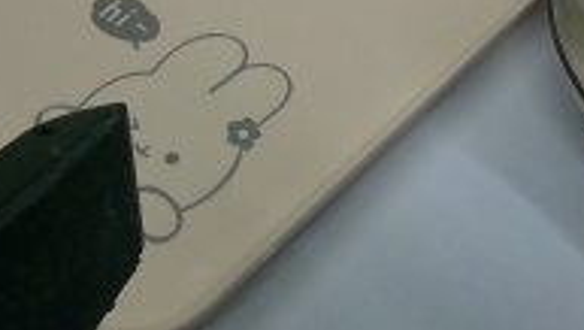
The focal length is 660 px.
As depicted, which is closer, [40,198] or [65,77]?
[40,198]

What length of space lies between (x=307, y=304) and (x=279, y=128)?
0.060 meters

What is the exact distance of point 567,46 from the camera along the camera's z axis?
19.7 centimetres

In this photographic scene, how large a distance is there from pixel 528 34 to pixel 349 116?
0.079m

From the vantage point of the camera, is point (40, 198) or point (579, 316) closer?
point (40, 198)

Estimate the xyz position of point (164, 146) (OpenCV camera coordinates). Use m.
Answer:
(-0.040, -0.007, 0.222)

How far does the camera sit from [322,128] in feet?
0.724

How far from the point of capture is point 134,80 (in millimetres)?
238

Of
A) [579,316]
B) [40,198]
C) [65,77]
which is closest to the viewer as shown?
[40,198]

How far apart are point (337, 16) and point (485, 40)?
0.189 ft

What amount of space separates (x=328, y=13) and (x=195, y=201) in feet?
0.291

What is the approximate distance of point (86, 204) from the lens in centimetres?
8.2

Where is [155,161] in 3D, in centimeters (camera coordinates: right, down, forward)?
(-4.2, -0.2, 22.0)

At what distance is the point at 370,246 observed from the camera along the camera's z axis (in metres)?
0.200

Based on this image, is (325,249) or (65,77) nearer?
(325,249)

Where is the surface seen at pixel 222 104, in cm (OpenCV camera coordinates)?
(-2.3, -2.1, 23.0)

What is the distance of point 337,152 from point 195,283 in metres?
0.058

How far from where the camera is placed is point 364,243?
200mm

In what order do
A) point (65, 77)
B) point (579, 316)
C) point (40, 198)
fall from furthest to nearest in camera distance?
point (65, 77)
point (579, 316)
point (40, 198)

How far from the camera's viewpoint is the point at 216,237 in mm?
204

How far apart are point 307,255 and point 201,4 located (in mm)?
111

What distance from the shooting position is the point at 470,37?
237 millimetres

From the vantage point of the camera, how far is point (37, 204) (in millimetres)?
72
